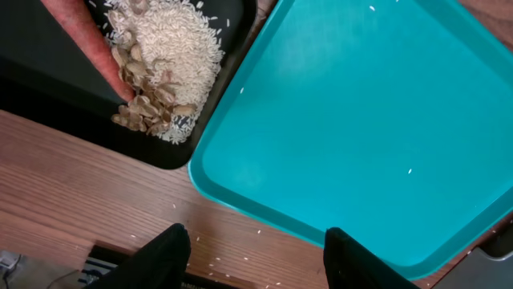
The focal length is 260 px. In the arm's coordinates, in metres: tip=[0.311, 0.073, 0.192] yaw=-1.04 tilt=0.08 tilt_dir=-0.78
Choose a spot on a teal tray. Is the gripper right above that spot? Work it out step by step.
Teal tray: at (357, 140)
Spot straight below the gripper: (243, 98)
Offset right in the image ≈ 0.132 m
Offset up in the image ≈ -0.052 m
Image right, in the arm's axes = (cos(yaw), sin(yaw)) = (cos(-1.04), sin(-1.04)) = (0.506, -0.862)
Image up, in the arm's axes = (-sin(yaw), cos(yaw)) = (0.862, 0.506)
Move = offset right × image right + offset up × image up = 0.132 × (0.506, -0.862) + (-0.052) × (0.862, 0.506) = (0.022, -0.140) m
Goal = tip + move = (0.311, 0.073) + (0.022, -0.140) = (0.333, -0.067) m
Distance to move = √(0.022² + (-0.140)²) = 0.142 m
Lined up (within 0.02 m)? 0.142 ≥ 0.02, so no
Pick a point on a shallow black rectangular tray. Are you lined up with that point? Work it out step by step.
Shallow black rectangular tray: at (58, 93)
Spot straight below the gripper: (243, 98)
Offset right in the image ≈ -0.186 m
Offset up in the image ≈ 0.007 m
Image right, in the arm's axes = (cos(yaw), sin(yaw)) = (cos(-1.04), sin(-1.04)) = (0.506, -0.862)
Image up, in the arm's axes = (-sin(yaw), cos(yaw)) = (0.862, 0.506)
Move = offset right × image right + offset up × image up = -0.186 × (0.506, -0.862) + 0.007 × (0.862, 0.506) = (-0.088, 0.164) m
Goal = tip + move = (0.311, 0.073) + (-0.088, 0.164) = (0.223, 0.237) m
Distance to move = √((-0.088)² + 0.164²) = 0.186 m
Lined up (within 0.02 m)? 0.186 ≥ 0.02, so no
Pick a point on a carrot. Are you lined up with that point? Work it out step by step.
Carrot: at (70, 17)
Spot straight below the gripper: (243, 98)
Offset right in the image ≈ -0.139 m
Offset up in the image ≈ 0.076 m
Image right, in the arm's axes = (cos(yaw), sin(yaw)) = (cos(-1.04), sin(-1.04)) = (0.506, -0.862)
Image up, in the arm's axes = (-sin(yaw), cos(yaw)) = (0.862, 0.506)
Move = offset right × image right + offset up × image up = -0.139 × (0.506, -0.862) + 0.076 × (0.862, 0.506) = (-0.005, 0.158) m
Goal = tip + move = (0.311, 0.073) + (-0.005, 0.158) = (0.306, 0.231) m
Distance to move = √((-0.005)² + 0.158²) = 0.158 m
Lined up (within 0.02 m)? 0.158 ≥ 0.02, so no
